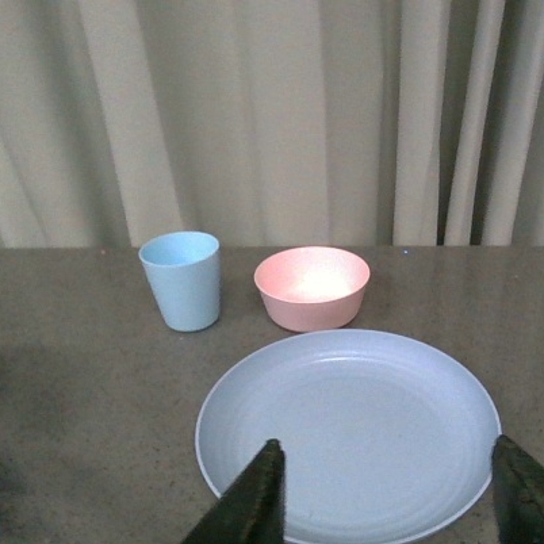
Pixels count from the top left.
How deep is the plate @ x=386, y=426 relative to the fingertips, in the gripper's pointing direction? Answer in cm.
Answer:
Estimated 25.6 centimeters.
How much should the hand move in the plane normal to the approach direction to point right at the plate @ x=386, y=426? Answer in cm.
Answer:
It's 2.5 centimeters to the right and 21.0 centimeters down in the gripper's frame.
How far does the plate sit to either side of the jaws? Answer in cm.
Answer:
Probably 2.5 centimeters to the right.
